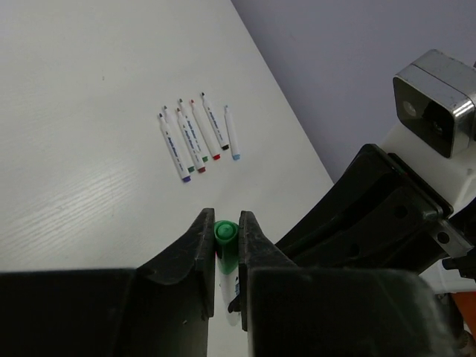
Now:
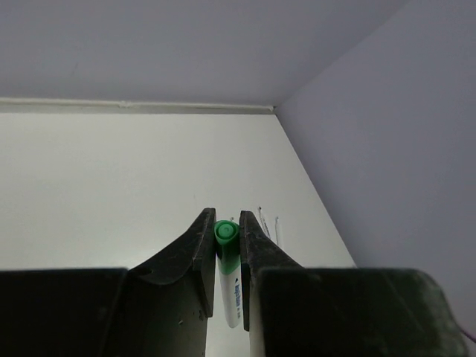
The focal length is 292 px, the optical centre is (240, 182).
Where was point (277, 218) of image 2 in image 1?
[226, 107]
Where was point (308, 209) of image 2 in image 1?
[264, 96]
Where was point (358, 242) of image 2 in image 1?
[322, 132]
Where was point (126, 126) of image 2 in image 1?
out of view
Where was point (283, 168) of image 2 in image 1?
[231, 45]
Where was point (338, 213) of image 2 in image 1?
[299, 101]
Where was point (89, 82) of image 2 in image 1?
out of view
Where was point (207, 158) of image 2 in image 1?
[118, 24]
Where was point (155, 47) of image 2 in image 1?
out of view
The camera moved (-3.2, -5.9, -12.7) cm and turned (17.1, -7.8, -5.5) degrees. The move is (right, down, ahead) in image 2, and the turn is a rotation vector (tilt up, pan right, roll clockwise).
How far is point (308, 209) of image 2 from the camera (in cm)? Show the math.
In image 1: (264, 96)
Lens distortion: small
Without the rotation = (264, 96) rotated by (-17.1, 7.8, 5.5) degrees = (307, 189)
Parallax in y = 189 - 209 = -20 px
Pixels from centre = 189 - 182 = 7 px
Depth = (focal length * move down - pixels from centre * move ahead) / parallax = (292 * (-5.9) - 7 * (-12.7)) / (-20) = (-1722.8 - (-88.9)) / (-20) = -1633.9 / (-20) = 81.7 cm
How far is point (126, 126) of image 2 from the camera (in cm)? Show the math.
In image 1: out of view, so can't triangulate
Estimated depth: about 53.5 cm
